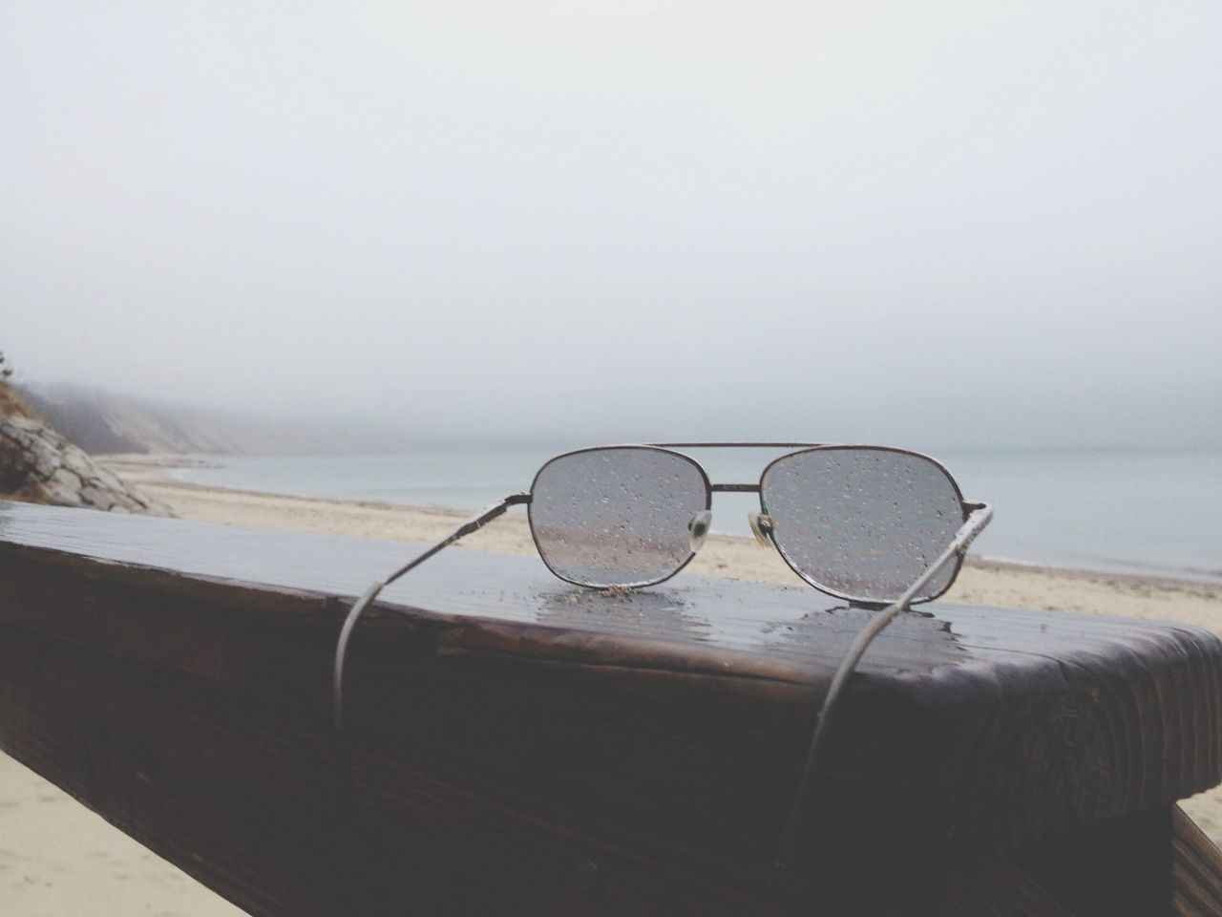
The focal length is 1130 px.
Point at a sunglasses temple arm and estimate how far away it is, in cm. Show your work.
Location: (851, 664)
Edge pixels: (777, 863), (968, 506)
Size in the image = √((968 - 777)² + (863 - 506)²) = 405 px
Actual size ≈ 8.7 cm
Depth = focal length · actual size / size in the image = 1130 · 8.7 / 405 = 24.3 cm
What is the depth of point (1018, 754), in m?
0.244
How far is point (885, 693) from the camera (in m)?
0.236
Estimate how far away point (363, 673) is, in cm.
34.7
